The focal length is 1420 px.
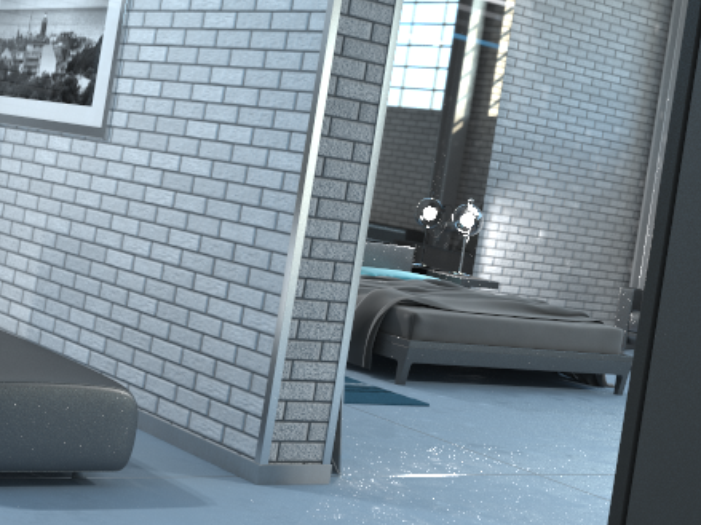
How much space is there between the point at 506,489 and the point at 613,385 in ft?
13.5

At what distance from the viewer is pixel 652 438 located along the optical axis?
50 centimetres

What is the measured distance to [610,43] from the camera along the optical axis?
12.3 meters

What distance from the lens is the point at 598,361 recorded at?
8962 mm

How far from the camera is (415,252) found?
1105 centimetres

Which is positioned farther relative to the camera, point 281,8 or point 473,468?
point 473,468

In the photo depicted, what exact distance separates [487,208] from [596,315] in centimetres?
171

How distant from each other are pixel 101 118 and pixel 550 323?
146 inches

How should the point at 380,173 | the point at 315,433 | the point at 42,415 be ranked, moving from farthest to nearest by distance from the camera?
the point at 380,173
the point at 315,433
the point at 42,415

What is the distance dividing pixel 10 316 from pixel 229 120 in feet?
6.15

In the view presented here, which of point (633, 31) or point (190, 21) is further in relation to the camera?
point (633, 31)

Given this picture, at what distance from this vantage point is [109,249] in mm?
5938

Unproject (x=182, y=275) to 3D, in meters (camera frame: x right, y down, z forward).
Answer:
(-0.65, 0.05, 5.47)

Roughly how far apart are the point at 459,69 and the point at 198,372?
622cm

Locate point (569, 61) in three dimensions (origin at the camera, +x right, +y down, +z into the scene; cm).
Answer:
(187, -172, 1201)

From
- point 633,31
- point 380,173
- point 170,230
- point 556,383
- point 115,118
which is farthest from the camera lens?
point 633,31

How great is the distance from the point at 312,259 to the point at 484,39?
6556mm

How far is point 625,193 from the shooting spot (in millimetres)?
12670

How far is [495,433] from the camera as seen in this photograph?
6.88 m

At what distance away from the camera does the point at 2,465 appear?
4.33 meters

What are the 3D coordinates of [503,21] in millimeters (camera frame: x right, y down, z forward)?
(1234, -1938, 11276)

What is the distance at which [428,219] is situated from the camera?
1108 cm

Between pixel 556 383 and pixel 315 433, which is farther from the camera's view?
pixel 556 383
